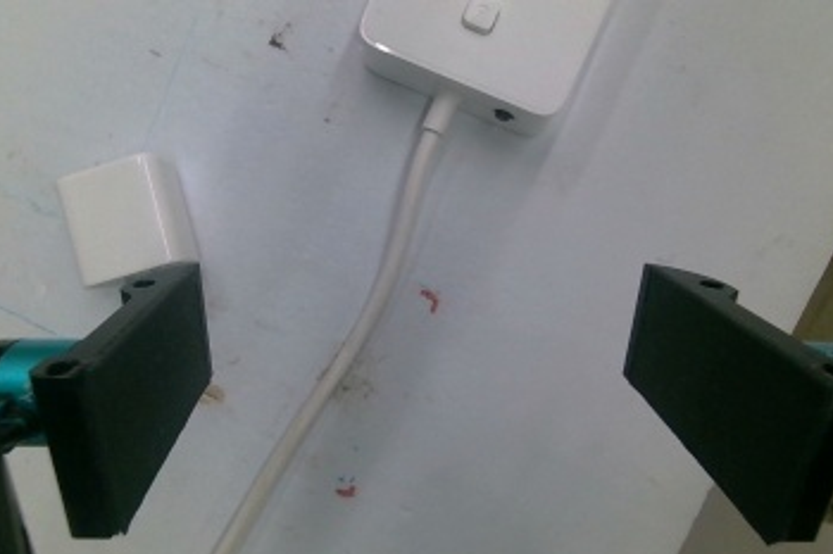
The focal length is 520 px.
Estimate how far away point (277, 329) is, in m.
0.237
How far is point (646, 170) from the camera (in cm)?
21.9
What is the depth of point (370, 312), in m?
0.230
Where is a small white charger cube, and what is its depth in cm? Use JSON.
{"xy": [124, 217], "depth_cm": 21.7}
